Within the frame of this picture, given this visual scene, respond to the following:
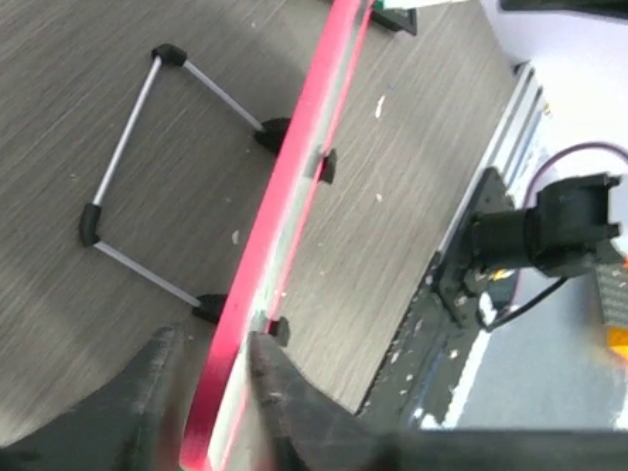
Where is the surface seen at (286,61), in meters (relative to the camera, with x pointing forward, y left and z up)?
(0.508, 0.024, 0.141)

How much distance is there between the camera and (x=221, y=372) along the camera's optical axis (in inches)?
5.33

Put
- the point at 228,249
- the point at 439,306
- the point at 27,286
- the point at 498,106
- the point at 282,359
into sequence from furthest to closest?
the point at 498,106, the point at 439,306, the point at 228,249, the point at 27,286, the point at 282,359

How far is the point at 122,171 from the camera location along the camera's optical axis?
0.378m

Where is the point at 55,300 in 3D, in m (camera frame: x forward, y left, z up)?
(0.333, 0.148, -0.037)

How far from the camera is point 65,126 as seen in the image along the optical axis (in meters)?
0.352

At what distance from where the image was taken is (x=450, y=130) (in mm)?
703

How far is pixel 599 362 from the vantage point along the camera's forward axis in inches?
36.63

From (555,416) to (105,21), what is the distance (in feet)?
2.323

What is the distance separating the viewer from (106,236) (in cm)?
36.4

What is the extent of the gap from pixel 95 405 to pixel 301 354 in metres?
0.398

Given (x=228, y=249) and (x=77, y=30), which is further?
(x=228, y=249)

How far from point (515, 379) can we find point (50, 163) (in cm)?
59.0

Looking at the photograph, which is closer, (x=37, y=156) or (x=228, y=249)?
(x=37, y=156)

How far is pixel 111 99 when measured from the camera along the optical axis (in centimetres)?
37.8

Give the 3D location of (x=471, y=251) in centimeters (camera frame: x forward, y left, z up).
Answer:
(67.3, -16.2, -1.7)

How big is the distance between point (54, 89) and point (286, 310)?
232mm

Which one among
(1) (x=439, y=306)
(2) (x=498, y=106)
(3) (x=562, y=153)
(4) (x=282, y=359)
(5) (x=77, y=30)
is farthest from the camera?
(3) (x=562, y=153)

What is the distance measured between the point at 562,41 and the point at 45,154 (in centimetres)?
71.5

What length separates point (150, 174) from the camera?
39.4cm

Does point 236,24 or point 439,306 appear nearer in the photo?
point 236,24

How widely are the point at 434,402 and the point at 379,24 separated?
1.215 ft

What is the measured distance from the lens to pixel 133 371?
11.1cm
